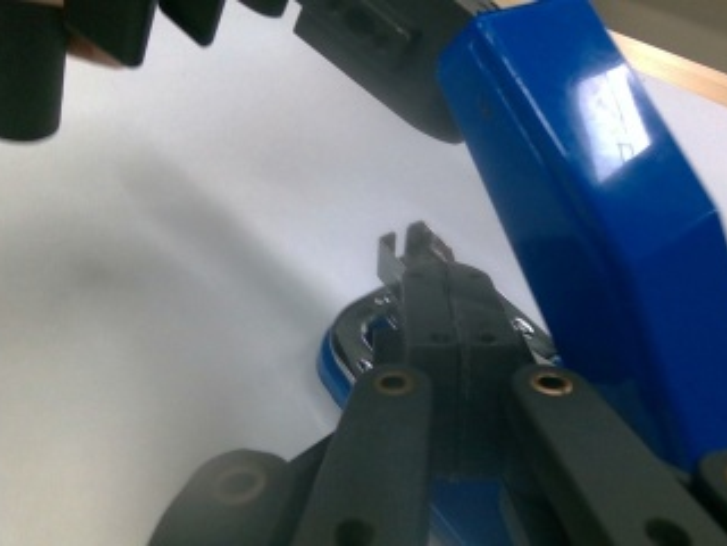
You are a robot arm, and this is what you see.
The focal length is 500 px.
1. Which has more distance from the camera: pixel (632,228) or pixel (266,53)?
pixel (266,53)
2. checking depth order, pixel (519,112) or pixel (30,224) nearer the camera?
pixel (519,112)
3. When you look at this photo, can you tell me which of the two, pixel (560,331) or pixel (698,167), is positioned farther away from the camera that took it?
pixel (698,167)
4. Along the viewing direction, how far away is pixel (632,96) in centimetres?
7.7
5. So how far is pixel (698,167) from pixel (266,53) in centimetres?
24.5
